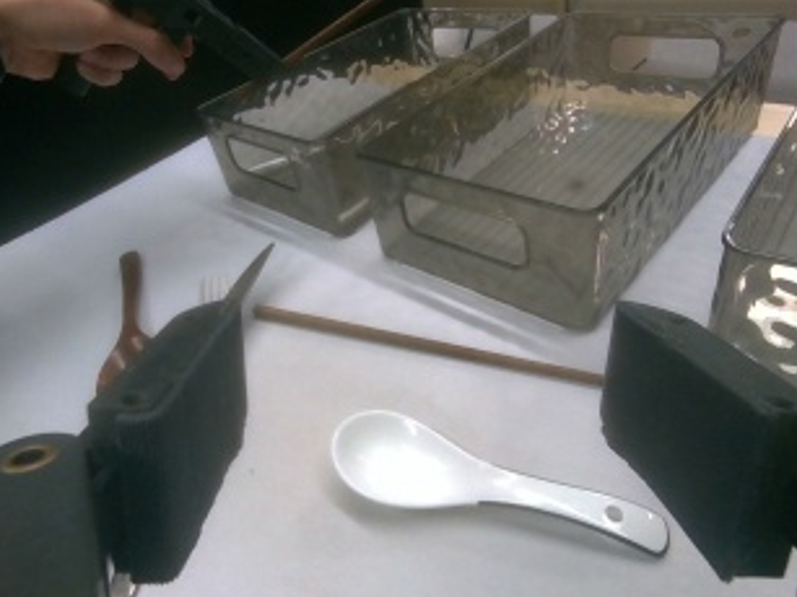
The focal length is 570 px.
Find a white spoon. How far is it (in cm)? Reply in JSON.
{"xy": [403, 465], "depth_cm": 24.9}
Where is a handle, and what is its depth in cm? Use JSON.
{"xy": [616, 517], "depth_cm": 21.2}
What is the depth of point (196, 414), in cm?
7.6
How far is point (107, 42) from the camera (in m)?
0.361
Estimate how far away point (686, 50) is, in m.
0.414
